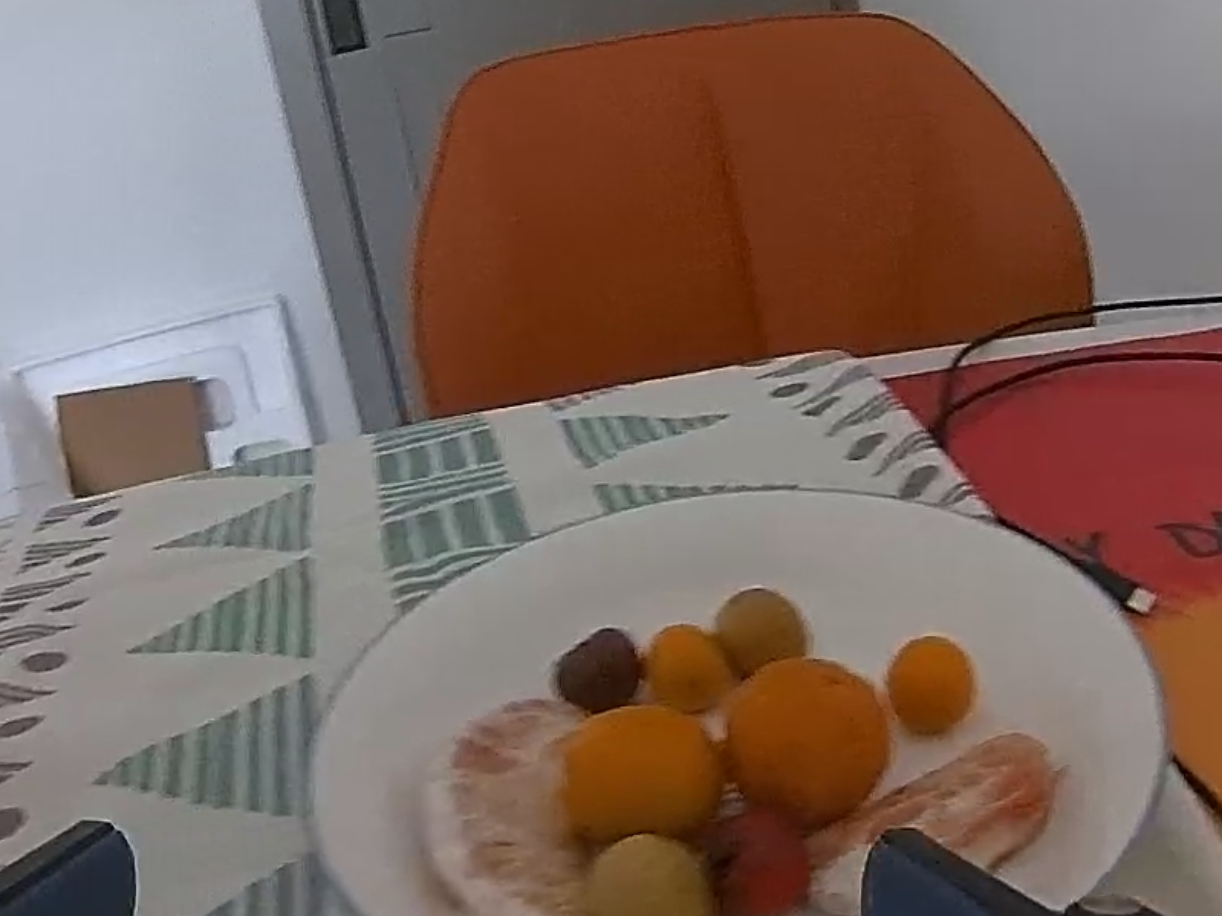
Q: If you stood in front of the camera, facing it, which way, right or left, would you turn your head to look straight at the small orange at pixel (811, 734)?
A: left
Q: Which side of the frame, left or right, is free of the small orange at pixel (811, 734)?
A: left
